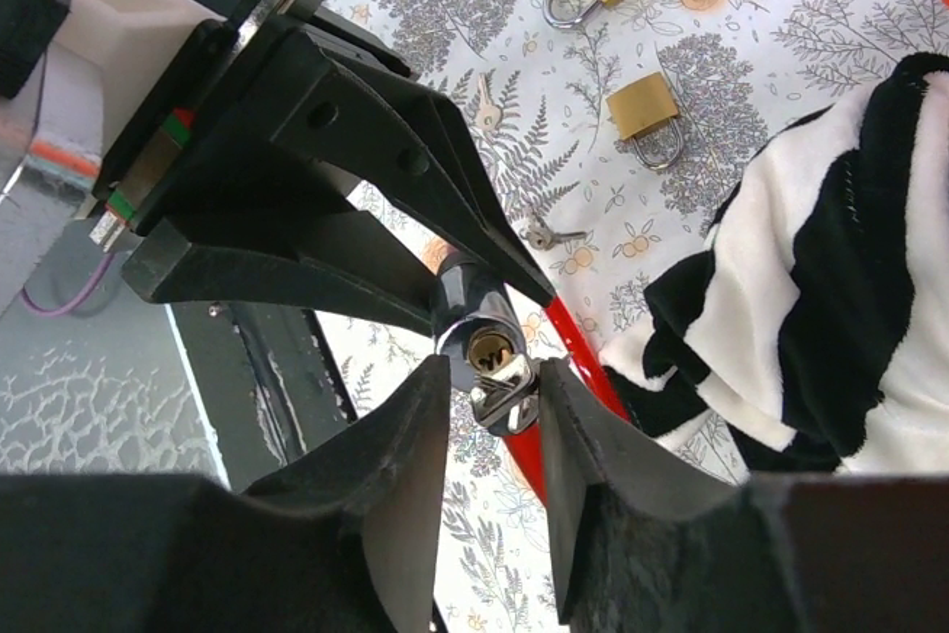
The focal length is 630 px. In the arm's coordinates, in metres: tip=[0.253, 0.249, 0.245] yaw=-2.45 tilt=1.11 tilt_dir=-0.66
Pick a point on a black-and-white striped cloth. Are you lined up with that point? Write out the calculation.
Black-and-white striped cloth: at (832, 328)
Going straight down, the gripper lands at: (507, 370)
Gap right in the image ≈ 0.083 m
Gap up in the image ≈ 0.023 m
Image right, in the arm's axes = (cos(yaw), sin(yaw)) = (cos(-2.45), sin(-2.45)) = (-0.770, -0.638)
Image up, in the arm's axes = (-sin(yaw), cos(yaw)) = (0.638, -0.770)
Move = gap right · image right + gap up · image up = 0.083 · (-0.770, -0.638) + 0.023 · (0.638, -0.770) = (-0.049, -0.071) m
Target = tip + move = (0.253, 0.249) + (-0.049, -0.071) = (0.204, 0.178) m
Distance to move = √((-0.049)² + (-0.071)²) = 0.086 m
Lined up (within 0.02 m)? 0.086 ≥ 0.02, so no
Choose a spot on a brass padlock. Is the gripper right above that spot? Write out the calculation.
Brass padlock: at (643, 109)
Going straight down, the gripper lands at: (507, 370)
Gap right in the image ≈ -0.003 m
Gap up in the image ≈ 0.170 m
Image right, in the arm's axes = (cos(yaw), sin(yaw)) = (cos(-2.45), sin(-2.45)) = (-0.770, -0.638)
Image up, in the arm's axes = (-sin(yaw), cos(yaw)) = (0.638, -0.770)
Move = gap right · image right + gap up · image up = -0.003 · (-0.770, -0.638) + 0.170 · (0.638, -0.770) = (0.111, -0.129) m
Target = tip + move = (0.253, 0.249) + (0.111, -0.129) = (0.364, 0.120) m
Distance to move = √(0.111² + (-0.129)²) = 0.170 m
Lined up (within 0.02 m)? 0.170 ≥ 0.02, so no
